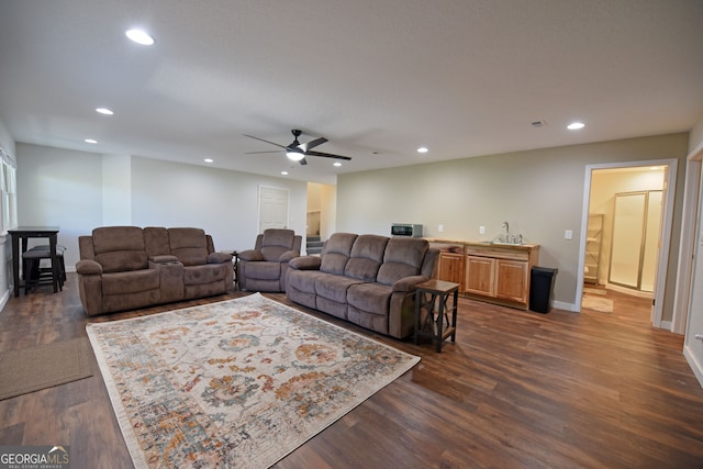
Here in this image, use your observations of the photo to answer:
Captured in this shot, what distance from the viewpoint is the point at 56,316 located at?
11.7ft

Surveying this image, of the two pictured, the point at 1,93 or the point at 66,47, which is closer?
the point at 66,47

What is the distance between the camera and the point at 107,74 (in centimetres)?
260

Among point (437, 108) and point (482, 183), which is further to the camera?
point (482, 183)

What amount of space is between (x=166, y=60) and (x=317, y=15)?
1.39 metres

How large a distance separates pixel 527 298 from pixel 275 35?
180 inches

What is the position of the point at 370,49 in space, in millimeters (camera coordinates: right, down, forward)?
(135, -1291, 2102)

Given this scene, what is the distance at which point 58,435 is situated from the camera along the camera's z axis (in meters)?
1.71

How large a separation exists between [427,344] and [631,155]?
379 cm

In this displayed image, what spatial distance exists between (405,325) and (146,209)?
20.7 feet

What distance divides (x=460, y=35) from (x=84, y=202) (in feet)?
24.7

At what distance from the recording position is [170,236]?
4.86 m

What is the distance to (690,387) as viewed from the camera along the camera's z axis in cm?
247

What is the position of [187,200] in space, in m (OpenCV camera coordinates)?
(-3.95, -0.82, 7.22)

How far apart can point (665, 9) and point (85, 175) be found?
8.45 meters

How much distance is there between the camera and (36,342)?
2873 millimetres

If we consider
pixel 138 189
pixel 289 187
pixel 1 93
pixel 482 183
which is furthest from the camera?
pixel 289 187

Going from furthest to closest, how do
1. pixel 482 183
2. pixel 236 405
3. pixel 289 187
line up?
pixel 289 187, pixel 482 183, pixel 236 405

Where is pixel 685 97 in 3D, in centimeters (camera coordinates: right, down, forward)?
(298, -122, 268)

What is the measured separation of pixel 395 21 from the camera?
5.87 ft

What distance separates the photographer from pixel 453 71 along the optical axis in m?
2.37

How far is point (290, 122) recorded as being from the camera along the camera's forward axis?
148 inches

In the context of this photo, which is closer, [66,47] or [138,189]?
[66,47]
